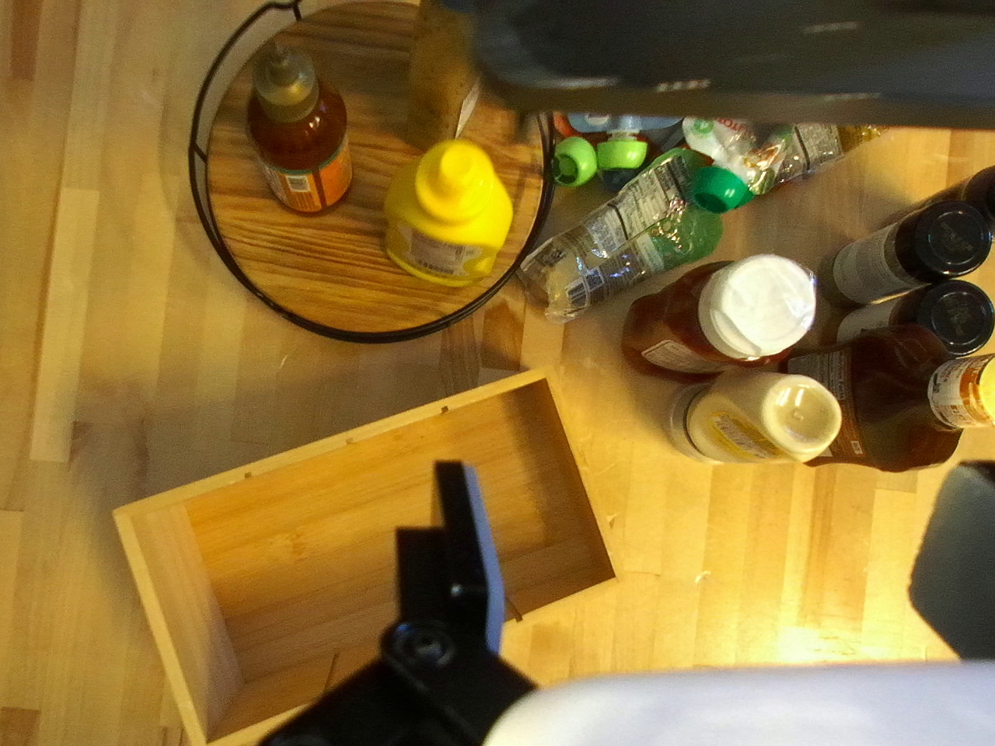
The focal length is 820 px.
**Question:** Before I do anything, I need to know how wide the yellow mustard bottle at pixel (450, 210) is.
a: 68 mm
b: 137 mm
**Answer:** a

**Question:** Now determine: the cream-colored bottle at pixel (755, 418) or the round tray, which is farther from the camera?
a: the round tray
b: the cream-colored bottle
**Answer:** a

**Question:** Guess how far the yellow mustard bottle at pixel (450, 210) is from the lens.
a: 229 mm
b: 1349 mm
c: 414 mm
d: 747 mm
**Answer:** c

